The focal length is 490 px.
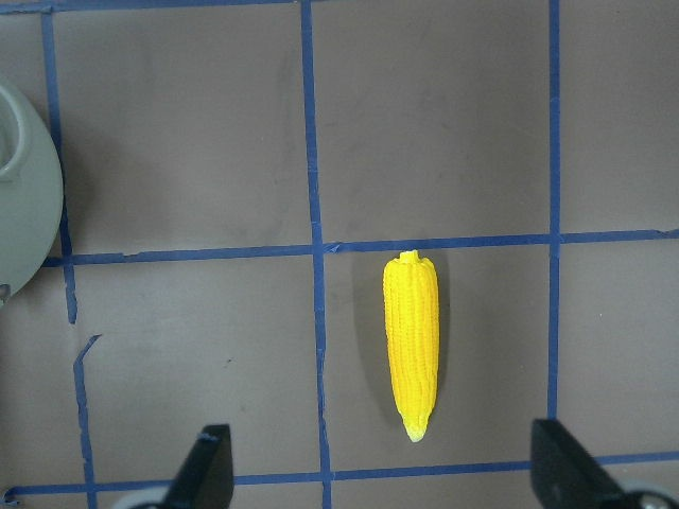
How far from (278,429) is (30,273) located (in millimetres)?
273

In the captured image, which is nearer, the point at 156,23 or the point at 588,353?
the point at 156,23

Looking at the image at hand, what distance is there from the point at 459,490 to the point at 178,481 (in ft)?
1.56

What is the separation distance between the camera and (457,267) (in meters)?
0.49

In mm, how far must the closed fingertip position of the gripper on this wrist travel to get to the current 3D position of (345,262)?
330

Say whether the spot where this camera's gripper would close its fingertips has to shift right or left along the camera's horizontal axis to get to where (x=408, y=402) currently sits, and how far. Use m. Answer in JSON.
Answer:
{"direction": "right", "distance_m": 0.052}

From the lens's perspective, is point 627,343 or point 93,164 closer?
point 93,164

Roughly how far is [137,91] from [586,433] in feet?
1.85

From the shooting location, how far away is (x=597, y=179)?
19.00 inches

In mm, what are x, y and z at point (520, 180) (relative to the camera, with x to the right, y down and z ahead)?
(175, -74, 481)

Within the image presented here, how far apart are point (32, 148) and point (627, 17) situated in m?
0.53

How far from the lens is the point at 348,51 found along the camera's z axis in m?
0.46

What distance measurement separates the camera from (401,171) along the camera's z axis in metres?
0.48

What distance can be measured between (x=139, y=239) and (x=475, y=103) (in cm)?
35.0

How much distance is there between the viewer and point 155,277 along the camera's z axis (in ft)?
1.59

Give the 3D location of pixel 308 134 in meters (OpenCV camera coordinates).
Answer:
(-0.031, -0.117, 0.471)

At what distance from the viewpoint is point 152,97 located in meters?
0.46

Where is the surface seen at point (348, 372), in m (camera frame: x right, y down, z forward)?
(0.008, 0.118, 0.499)

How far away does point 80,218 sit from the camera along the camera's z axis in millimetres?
475

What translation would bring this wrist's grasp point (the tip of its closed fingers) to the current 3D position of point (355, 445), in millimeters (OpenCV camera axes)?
(3, 138, 348)

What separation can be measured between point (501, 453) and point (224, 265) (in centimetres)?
34.5

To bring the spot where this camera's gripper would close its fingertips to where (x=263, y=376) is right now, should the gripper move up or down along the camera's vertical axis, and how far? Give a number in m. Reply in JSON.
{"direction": "down", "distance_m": 0.064}

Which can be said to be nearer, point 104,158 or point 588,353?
point 104,158

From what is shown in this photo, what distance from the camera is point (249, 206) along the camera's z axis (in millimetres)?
478

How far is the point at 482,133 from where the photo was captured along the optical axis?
18.70 inches
